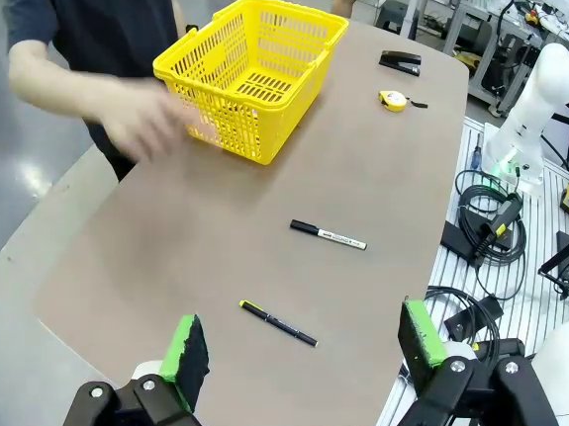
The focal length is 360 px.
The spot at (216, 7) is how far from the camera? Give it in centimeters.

122.2 centimeters

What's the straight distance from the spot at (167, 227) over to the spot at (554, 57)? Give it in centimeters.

99.1 centimeters

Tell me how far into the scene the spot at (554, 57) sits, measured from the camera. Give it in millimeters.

665 millimeters

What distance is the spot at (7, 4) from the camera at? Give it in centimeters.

42.3 centimeters

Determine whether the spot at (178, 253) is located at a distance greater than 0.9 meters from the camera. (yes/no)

no

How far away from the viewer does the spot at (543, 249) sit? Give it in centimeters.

82.1 centimeters

